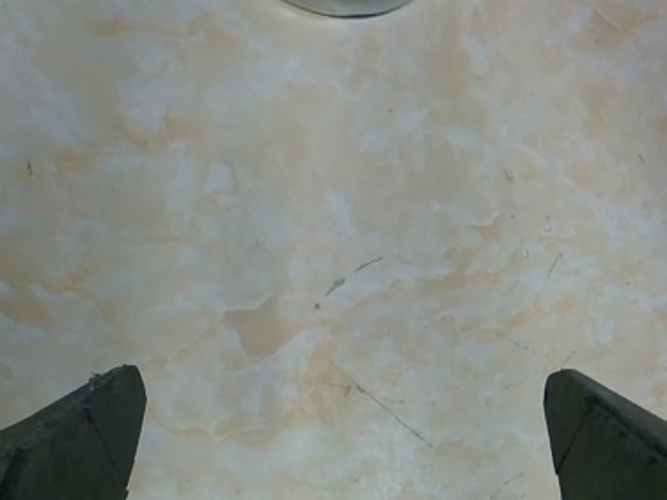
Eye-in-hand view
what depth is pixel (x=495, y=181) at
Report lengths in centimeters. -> roughly 42 cm
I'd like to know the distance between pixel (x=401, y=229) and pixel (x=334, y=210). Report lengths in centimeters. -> roughly 4 cm
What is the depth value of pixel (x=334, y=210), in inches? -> roughly 15 in
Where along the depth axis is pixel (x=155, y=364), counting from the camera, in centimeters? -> roughly 33 cm
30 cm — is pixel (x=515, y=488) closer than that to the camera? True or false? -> false
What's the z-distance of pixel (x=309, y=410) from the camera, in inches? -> roughly 14 in
